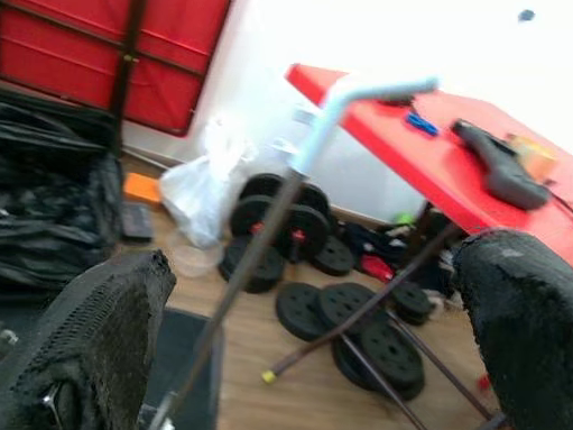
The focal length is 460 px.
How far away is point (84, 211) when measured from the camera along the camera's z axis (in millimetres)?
1112

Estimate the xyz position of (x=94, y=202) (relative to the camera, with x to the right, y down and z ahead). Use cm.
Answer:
(-45.2, -2.9, 105.1)

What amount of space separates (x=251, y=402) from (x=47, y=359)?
43.77 inches

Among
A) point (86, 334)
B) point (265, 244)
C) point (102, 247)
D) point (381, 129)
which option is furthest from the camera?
point (102, 247)

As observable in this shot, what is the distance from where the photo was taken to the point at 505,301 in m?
0.079

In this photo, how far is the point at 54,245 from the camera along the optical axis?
3.150 feet

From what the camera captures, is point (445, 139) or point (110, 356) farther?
point (445, 139)

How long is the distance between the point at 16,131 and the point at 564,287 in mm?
1174

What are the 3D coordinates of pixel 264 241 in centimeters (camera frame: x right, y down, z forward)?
(-2.6, 3.1, 52.0)

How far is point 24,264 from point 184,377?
0.545 meters

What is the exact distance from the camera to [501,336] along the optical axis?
8.0cm

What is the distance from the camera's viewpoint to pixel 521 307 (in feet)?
0.248

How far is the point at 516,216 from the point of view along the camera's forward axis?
675 mm

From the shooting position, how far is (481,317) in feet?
0.282

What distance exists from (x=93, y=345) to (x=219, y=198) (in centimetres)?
137.9

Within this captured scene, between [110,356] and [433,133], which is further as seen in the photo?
[433,133]

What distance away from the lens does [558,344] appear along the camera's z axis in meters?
0.069

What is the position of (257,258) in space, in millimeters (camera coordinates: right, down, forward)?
(-35, 51, 534)

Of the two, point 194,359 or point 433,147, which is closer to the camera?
point 194,359

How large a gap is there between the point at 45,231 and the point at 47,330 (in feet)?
3.279

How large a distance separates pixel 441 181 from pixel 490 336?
0.618 meters

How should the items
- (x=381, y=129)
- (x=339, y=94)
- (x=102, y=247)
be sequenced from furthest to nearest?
(x=102, y=247) > (x=381, y=129) > (x=339, y=94)

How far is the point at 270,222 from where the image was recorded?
0.509m
